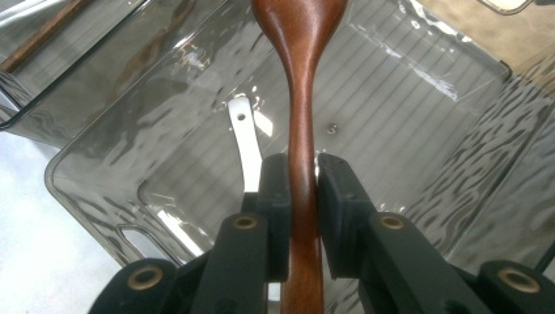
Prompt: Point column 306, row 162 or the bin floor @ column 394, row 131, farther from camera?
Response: It's the bin floor @ column 394, row 131.

